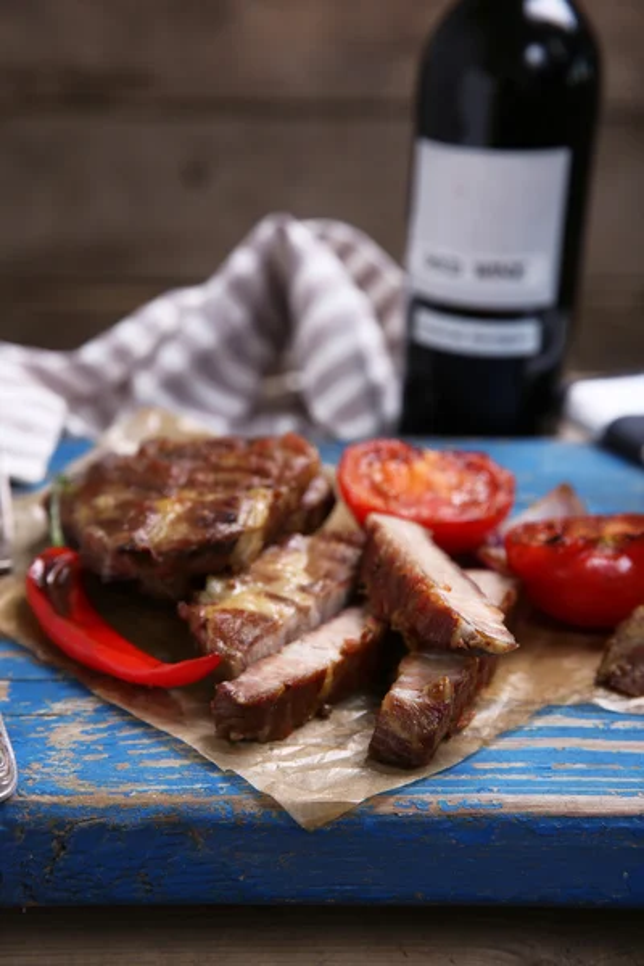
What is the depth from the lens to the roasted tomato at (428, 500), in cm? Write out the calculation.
Opposite edges: (336, 477), (512, 505)
Physical size across the view ≈ 5.8 cm
Size in the image = sqrt((512 - 336)^2 + (505 - 477)^2) = 178 px
Focal length ≈ 2230 px
Distance = focal length * physical size / size in the image = 2230 * 5.8 / 178 = 72.7 cm
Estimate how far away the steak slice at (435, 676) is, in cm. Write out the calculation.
Opposite edges: (500, 573), (392, 766)
Physical size across the view ≈ 6.1 cm
Size in the image = sqrt((500 - 392)^2 + (766 - 573)^2) = 221 px
Distance = focal length * physical size / size in the image = 2230 * 6.1 / 221 = 61.6 cm
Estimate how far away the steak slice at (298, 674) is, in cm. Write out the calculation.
Opposite edges: (217, 731), (384, 633)
Physical size across the view ≈ 5.5 cm
Size in the image = sqrt((384 - 217)^2 + (731 - 633)^2) = 194 px
Distance = focal length * physical size / size in the image = 2230 * 5.5 / 194 = 63.2 cm
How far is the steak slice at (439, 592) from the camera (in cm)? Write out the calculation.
Opposite edges: (368, 516), (497, 655)
Physical size across the view ≈ 5.5 cm
Size in the image = sqrt((497 - 368)^2 + (655 - 516)^2) = 190 px
Distance = focal length * physical size / size in the image = 2230 * 5.5 / 190 = 64.6 cm
